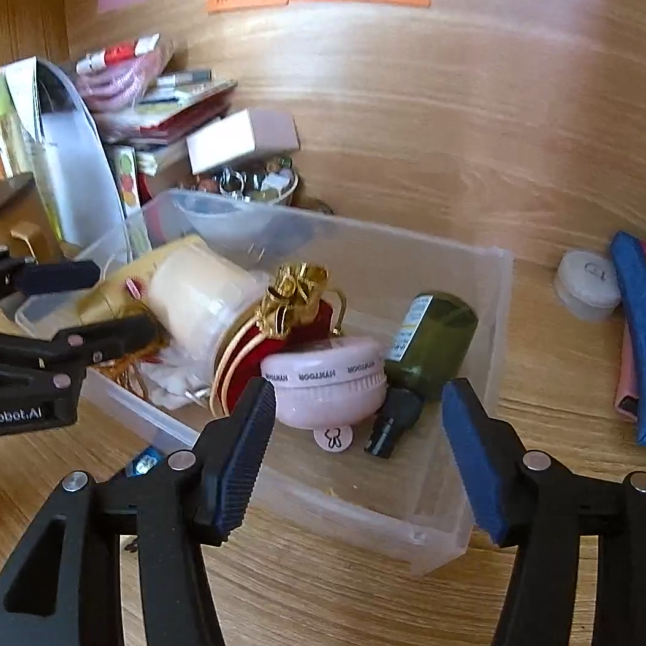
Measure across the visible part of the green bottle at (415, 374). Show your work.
True size ≈ 9.4 cm
Opposite edges: (375, 455), (455, 296)
Size in pixels = √((455 - 375)² + (455 - 296)²) = 178 px
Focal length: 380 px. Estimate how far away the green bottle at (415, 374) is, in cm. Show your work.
Depth = focal length × true size / size in pixels = 380 × 9.4 / 178 = 20.1 cm
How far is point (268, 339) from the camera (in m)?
0.167
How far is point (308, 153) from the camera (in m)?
0.335
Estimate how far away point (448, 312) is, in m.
0.198
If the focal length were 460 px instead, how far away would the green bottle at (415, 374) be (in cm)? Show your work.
Depth = focal length × true size / size in pixels = 460 × 9.4 / 178 = 24.3 cm
